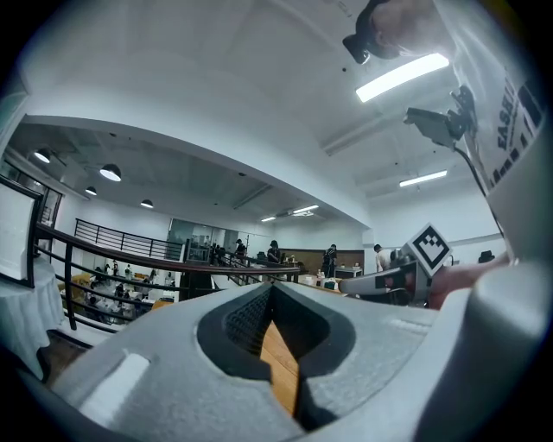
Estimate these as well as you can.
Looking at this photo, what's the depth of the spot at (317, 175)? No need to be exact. 236 cm
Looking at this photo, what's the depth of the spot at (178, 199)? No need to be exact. 523 cm
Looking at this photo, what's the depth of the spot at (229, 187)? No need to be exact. 516 cm
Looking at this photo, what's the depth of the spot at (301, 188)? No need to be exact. 199 cm
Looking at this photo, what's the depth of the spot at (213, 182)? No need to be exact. 480 cm
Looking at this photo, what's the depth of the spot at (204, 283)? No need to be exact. 500 cm
